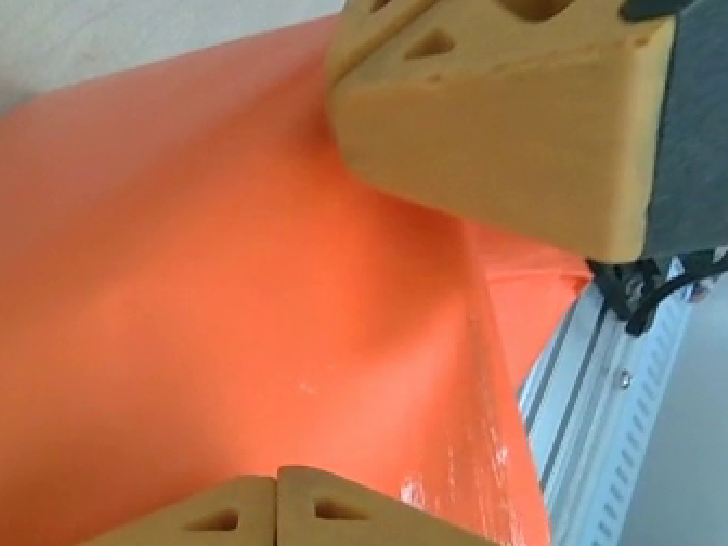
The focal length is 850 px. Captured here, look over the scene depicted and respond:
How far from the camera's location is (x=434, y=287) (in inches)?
4.79

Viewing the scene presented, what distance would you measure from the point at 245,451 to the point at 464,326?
0.136ft

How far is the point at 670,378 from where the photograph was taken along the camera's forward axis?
56.2 centimetres

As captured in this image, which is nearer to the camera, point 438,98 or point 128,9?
point 438,98

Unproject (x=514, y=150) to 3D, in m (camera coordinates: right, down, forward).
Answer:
(0.017, -0.014, 0.100)

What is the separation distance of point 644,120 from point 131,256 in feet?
0.192

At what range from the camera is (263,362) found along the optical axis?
101 mm

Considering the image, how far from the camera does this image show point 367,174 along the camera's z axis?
4.32 inches

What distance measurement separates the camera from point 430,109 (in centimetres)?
9.9

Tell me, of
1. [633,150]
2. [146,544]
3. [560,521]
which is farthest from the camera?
[560,521]

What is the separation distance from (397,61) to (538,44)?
1.7cm

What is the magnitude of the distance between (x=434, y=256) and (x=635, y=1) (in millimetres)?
46

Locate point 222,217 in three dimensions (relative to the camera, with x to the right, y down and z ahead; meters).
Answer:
(-0.017, -0.007, 0.101)

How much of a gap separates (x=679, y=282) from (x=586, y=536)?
0.154 m

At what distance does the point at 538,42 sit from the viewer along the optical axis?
92 mm

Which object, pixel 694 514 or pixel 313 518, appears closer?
pixel 313 518

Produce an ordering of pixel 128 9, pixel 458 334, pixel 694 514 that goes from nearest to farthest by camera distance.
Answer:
pixel 458 334 < pixel 128 9 < pixel 694 514

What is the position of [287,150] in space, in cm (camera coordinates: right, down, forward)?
(-1.0, -1.6, 11.0)

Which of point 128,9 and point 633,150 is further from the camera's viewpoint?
point 128,9

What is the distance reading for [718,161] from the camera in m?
0.105

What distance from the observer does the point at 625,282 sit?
49.7 cm

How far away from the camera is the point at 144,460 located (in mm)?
91
